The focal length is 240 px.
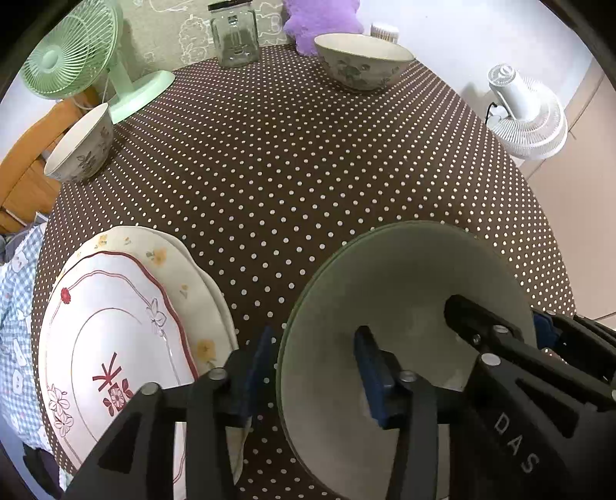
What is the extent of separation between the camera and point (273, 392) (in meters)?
0.131

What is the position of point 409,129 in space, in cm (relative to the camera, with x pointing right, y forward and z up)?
(11.0, 21.2, 15.2)

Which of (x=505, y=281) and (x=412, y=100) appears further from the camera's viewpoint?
(x=412, y=100)

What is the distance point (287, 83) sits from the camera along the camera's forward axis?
245mm

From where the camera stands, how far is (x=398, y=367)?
0.259ft

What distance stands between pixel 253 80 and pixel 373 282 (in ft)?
1.068

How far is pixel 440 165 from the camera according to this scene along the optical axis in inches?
7.74

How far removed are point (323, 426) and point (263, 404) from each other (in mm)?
63

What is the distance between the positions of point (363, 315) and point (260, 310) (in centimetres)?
6.9

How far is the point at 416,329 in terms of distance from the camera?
0.380ft

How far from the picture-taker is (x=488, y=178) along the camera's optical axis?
19.4cm

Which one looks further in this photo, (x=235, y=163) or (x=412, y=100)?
(x=412, y=100)

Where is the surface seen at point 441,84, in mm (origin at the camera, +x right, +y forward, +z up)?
(228, 272, 318)

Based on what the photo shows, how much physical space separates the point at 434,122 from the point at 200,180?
0.892ft

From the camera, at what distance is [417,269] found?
0.104 m

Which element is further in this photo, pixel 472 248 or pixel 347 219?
pixel 347 219

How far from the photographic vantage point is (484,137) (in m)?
0.223
